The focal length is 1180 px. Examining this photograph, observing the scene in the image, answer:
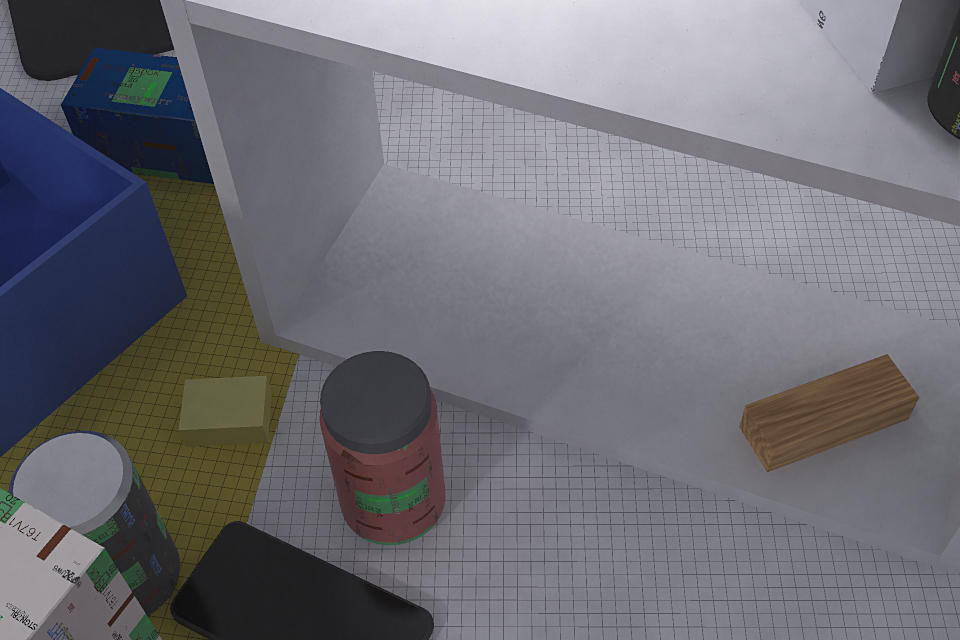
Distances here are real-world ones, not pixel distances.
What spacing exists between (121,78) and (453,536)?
44.0 centimetres

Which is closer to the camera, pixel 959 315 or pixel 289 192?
pixel 289 192

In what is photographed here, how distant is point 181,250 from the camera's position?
2.912 ft

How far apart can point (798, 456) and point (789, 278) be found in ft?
0.54

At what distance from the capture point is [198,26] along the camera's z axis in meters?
0.61

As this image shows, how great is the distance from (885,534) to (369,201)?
17.04 inches

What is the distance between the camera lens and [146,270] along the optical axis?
0.81m

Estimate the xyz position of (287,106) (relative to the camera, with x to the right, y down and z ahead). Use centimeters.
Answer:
(-11.9, -13.2, 73.3)

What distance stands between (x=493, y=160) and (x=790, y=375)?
11.60 inches

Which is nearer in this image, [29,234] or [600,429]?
[600,429]

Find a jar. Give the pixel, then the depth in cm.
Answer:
(383, 446), 64.3 cm

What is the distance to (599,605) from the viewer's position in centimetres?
71.1

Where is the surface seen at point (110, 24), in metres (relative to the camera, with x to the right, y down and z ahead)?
(-0.322, -0.258, 1.032)

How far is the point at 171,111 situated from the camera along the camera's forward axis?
879 mm

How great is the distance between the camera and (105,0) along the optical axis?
1.05 metres

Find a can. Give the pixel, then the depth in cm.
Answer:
(103, 508), 62.1 cm

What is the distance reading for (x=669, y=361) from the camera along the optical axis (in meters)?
0.80

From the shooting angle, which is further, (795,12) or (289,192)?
(289,192)

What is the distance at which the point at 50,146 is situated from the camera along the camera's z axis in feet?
2.69
